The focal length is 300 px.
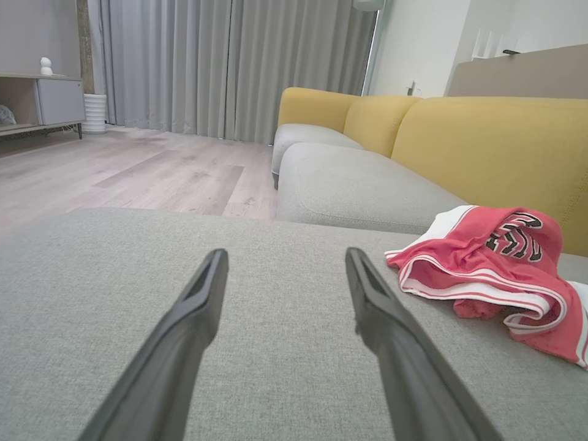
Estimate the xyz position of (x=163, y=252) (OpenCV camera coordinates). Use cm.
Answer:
(-15.3, 3.7, 34.4)

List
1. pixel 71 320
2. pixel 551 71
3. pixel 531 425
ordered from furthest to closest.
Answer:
pixel 551 71, pixel 71 320, pixel 531 425

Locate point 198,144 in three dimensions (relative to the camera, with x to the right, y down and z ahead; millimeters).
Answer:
(-994, -789, 3103)

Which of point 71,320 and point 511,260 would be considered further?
point 511,260

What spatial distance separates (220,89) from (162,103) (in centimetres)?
69.8

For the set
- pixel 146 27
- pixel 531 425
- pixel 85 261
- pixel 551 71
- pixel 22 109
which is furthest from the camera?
pixel 146 27

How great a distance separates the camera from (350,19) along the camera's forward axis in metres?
3.34

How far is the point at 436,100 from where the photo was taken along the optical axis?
142.1 centimetres

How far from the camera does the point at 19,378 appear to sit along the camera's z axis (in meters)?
0.18

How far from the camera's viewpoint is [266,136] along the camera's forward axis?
3.71m

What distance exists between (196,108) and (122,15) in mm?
1188

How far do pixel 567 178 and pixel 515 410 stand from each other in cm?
70.6

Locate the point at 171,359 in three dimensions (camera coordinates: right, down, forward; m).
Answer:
(-0.027, 0.031, 0.063)

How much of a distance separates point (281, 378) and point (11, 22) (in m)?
3.19

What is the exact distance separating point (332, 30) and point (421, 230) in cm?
339.2

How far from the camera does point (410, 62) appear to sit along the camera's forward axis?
7.820 feet

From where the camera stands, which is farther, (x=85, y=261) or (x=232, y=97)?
(x=232, y=97)

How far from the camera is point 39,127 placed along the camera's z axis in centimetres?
205.7

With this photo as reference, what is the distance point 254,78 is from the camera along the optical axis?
11.404 feet

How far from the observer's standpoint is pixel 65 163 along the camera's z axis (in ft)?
6.08

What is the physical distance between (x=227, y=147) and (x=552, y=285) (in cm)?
311.8

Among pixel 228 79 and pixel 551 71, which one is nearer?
pixel 551 71

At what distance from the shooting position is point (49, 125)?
214.6 cm
